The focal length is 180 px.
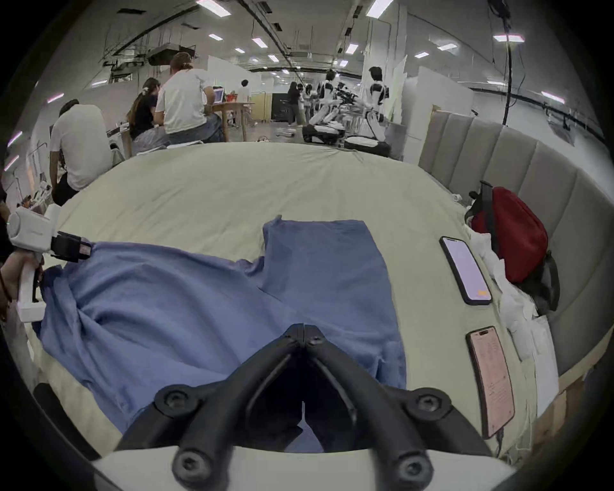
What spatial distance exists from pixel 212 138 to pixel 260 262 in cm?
164.2

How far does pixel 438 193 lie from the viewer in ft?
1.704

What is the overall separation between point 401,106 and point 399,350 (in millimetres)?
3701

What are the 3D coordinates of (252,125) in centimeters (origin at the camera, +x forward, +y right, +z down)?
(511.3, -184.9, -408.6)

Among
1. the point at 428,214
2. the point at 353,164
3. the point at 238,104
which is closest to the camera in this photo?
the point at 428,214

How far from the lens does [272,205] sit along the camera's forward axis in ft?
1.123

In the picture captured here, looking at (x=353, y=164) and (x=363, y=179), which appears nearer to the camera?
(x=363, y=179)

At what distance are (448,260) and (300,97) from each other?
645.4 centimetres

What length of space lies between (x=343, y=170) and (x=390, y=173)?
0.200 m

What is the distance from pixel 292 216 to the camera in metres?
0.317

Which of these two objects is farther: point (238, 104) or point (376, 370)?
point (238, 104)

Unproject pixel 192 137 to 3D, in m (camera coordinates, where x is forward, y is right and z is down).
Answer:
(1.064, -0.885, -0.835)

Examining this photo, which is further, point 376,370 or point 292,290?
point 292,290

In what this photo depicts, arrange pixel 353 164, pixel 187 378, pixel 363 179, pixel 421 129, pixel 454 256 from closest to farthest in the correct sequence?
1. pixel 187 378
2. pixel 454 256
3. pixel 363 179
4. pixel 353 164
5. pixel 421 129

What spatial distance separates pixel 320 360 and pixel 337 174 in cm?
52.0

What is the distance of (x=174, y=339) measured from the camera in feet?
0.446

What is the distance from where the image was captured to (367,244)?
276 millimetres

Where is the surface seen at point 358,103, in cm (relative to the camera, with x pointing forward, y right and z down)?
(193.7, 71.7, -196.5)

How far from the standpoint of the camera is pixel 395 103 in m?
2.285

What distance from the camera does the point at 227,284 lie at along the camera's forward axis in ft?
0.638

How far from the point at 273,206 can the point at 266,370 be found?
1.004 feet

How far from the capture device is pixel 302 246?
25.6 centimetres

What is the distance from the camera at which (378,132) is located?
226.4 centimetres
